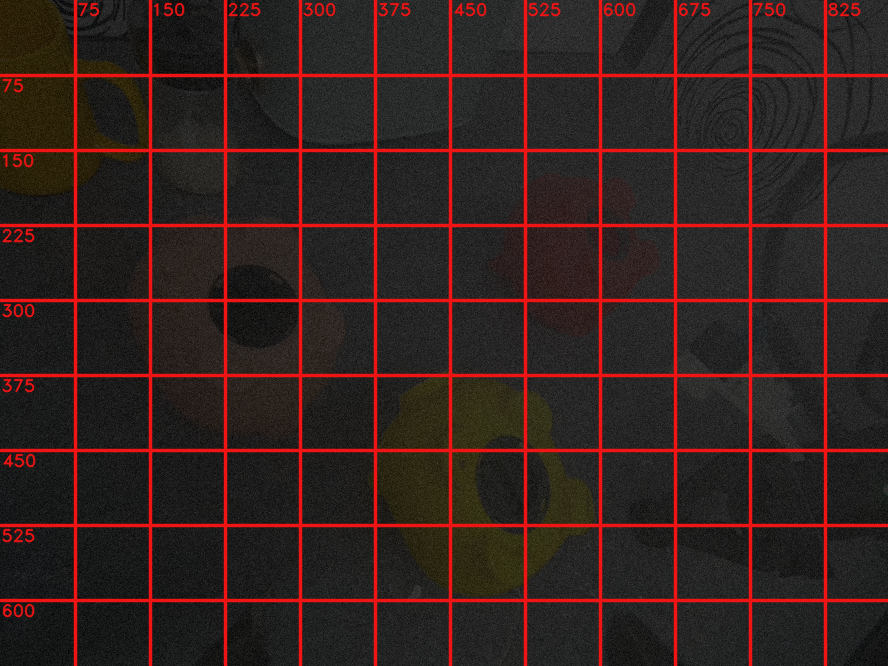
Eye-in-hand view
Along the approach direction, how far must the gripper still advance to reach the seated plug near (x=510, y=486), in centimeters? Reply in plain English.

That'd be 13.1 centimetres.

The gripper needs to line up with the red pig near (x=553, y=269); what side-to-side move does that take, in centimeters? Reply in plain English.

I'd say 9.0 centimetres right.

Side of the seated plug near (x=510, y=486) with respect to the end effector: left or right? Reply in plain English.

Right, as far as I can tell.

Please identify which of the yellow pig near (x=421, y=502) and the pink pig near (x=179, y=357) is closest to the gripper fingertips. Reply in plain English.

It's the yellow pig.

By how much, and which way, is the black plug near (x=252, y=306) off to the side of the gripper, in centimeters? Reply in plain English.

Just about 9.4 centimetres left.

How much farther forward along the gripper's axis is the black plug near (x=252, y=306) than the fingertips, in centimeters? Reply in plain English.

I'd say 17.1 centimetres.

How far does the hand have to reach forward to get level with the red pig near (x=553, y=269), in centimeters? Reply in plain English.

Around 29.2 centimetres forward.

